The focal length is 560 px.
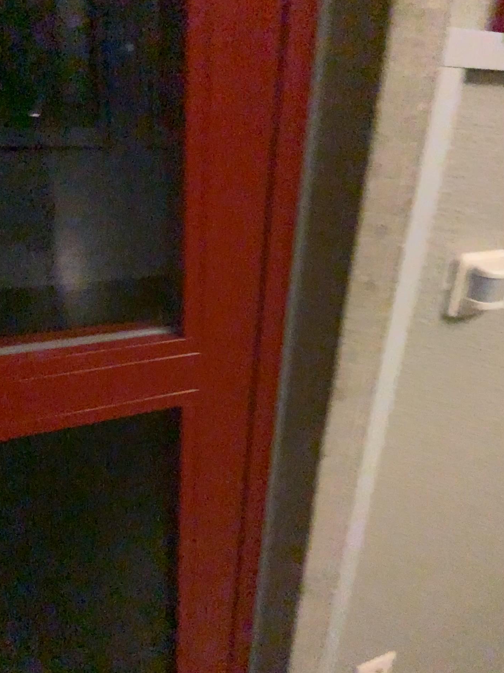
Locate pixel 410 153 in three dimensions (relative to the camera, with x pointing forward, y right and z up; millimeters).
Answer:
(558, 158, 182)

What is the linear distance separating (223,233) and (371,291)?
17 cm

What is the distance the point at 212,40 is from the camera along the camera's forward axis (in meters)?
0.50

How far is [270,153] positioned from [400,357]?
0.31 m

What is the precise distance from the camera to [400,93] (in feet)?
1.71

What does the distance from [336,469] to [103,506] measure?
1.35 meters

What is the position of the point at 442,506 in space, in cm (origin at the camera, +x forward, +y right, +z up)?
(94, 32, -28)

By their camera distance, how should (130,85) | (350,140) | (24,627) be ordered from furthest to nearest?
(130,85) > (24,627) > (350,140)

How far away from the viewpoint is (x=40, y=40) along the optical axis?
270 centimetres

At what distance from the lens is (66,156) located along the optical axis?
3.00 m

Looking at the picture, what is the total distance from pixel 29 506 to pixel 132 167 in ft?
6.60

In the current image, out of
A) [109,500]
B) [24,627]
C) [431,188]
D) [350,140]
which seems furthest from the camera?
[109,500]

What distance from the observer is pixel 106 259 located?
335 cm

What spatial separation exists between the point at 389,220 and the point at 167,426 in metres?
1.72

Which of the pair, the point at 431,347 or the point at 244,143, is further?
the point at 431,347

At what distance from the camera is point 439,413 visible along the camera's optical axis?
820 millimetres

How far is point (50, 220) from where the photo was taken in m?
3.12

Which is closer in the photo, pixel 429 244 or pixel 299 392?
pixel 429 244

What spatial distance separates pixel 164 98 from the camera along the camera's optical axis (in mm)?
3045

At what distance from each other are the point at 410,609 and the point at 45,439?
61.1 inches

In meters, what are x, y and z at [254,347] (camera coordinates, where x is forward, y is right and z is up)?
(0.68, 0.00, -0.01)

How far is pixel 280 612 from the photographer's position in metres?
0.89

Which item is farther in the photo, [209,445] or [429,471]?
[429,471]
